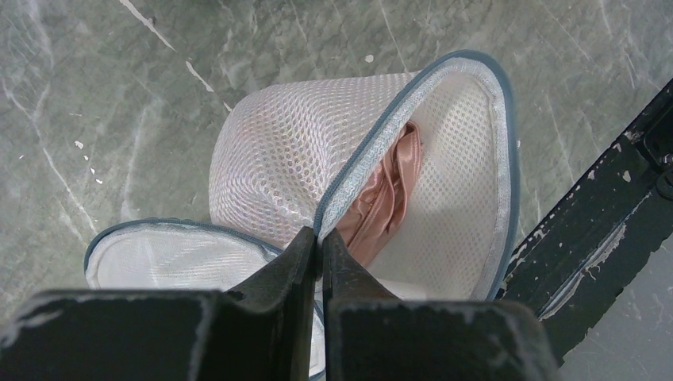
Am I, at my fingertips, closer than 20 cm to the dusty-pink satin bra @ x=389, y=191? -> Yes
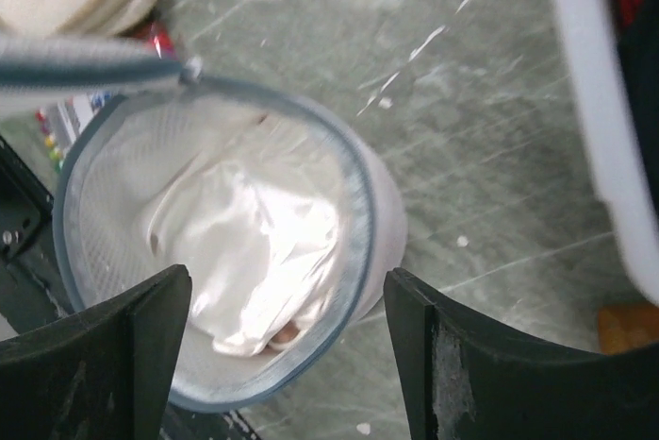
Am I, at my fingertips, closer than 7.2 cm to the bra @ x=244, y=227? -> No
